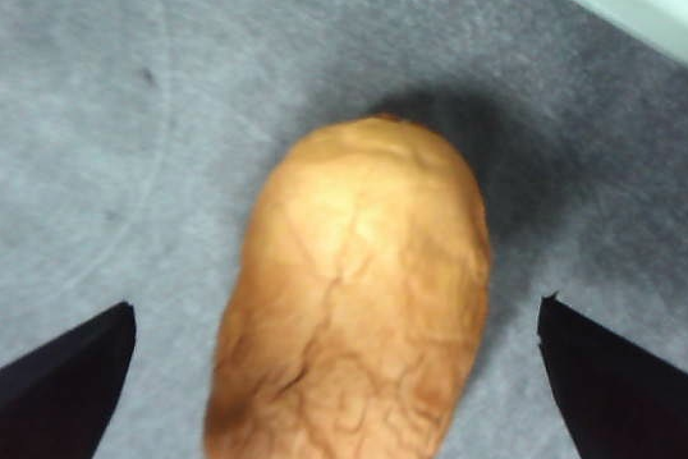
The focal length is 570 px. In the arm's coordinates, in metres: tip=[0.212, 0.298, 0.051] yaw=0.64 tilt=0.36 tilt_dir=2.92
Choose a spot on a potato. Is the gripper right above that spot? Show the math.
Potato: pixel (353, 322)
Spot straight below the gripper: (341, 319)
Gap right in the picture ≈ 0.007 m
Gap up in the picture ≈ 0.006 m
Picture right, in the arm's axes = (cos(yaw), sin(yaw)) = (cos(0.64), sin(0.64)) = (0.802, 0.597)
Picture up, in the arm's axes = (-sin(yaw), cos(yaw)) = (-0.597, 0.802)
Move = gap right * picture right + gap up * picture up = 0.007 * (0.802, 0.597) + 0.006 * (-0.597, 0.802) = (0.002, 0.009) m
New position = tip + move = (0.212, 0.298) + (0.002, 0.009) = (0.214, 0.307) m
Length of the move = sqrt(0.002^2 + 0.009^2) = 0.009 m
Lined up (within 0.02 m)? 0.009 < 0.02, so yes
